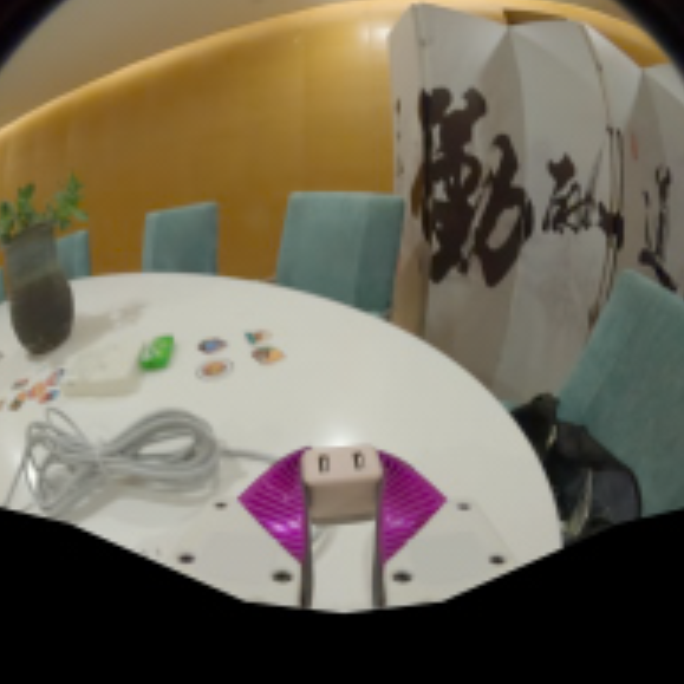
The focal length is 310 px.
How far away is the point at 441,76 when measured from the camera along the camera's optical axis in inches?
28.37

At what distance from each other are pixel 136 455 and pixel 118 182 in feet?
10.28

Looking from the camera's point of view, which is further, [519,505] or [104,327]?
[104,327]

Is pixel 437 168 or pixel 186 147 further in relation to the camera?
pixel 186 147

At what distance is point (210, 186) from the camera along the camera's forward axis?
7.451ft

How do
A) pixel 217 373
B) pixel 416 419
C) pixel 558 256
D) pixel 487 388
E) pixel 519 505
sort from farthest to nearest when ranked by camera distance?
pixel 487 388 > pixel 558 256 > pixel 217 373 > pixel 416 419 > pixel 519 505

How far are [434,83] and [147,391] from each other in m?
1.18

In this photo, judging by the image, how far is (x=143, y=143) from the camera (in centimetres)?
196.2

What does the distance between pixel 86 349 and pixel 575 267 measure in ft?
4.63

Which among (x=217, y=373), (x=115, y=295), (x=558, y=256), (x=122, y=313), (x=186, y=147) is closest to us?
(x=217, y=373)

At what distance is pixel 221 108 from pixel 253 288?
2331 mm

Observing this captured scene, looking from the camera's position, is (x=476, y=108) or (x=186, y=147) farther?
(x=186, y=147)

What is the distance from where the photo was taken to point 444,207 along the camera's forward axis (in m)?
0.98

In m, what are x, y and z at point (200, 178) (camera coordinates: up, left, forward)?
(1.422, 1.253, 2.245)

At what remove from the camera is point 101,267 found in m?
2.43

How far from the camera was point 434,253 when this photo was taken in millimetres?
1062

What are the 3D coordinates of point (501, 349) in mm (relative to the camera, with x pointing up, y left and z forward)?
(-38, -748, 1323)

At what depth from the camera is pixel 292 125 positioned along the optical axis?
6.364 ft

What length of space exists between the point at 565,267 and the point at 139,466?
123.7cm

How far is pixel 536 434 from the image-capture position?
1.363 ft

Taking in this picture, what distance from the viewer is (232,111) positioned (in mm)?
1927

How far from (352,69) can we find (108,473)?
2.58m

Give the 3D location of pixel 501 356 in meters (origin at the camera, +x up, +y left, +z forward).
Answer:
(-0.072, -0.755, 1.335)
